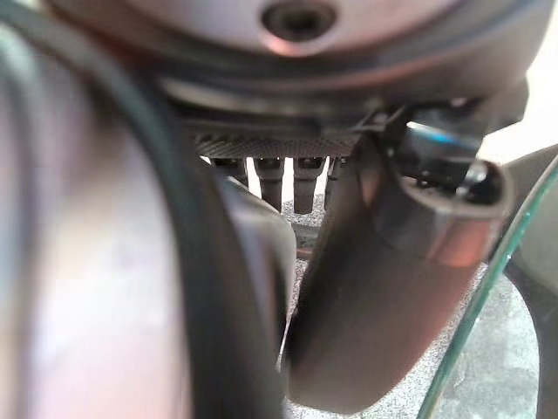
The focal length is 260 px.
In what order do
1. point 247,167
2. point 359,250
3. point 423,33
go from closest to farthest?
point 423,33, point 359,250, point 247,167

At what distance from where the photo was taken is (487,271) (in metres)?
0.21

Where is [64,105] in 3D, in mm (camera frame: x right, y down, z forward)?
(-43, -22, 50)

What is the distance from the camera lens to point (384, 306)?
0.07 meters

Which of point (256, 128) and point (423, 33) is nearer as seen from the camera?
point (423, 33)

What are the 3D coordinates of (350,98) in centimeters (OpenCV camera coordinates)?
(1.2, -2.5, 5.3)

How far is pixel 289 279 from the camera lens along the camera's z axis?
0.09 metres

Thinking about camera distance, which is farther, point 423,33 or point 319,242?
point 319,242

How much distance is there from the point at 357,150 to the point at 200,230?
42mm

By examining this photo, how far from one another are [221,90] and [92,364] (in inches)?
2.25

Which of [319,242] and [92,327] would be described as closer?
[92,327]

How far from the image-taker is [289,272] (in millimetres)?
85

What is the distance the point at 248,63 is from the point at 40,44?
4.0 cm

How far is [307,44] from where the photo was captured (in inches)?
1.73

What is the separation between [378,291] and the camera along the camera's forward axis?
0.211 ft

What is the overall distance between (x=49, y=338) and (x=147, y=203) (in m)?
0.03

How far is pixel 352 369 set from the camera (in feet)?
0.27

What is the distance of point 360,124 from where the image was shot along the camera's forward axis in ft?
0.20

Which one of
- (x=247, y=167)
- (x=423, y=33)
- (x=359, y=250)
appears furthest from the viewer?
(x=247, y=167)

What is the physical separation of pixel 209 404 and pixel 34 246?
0.150 feet

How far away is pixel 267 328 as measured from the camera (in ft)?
0.23

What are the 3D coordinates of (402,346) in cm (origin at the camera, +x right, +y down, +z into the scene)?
(3.1, 3.5, 7.4)

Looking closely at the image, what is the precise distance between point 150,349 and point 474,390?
2.496 feet
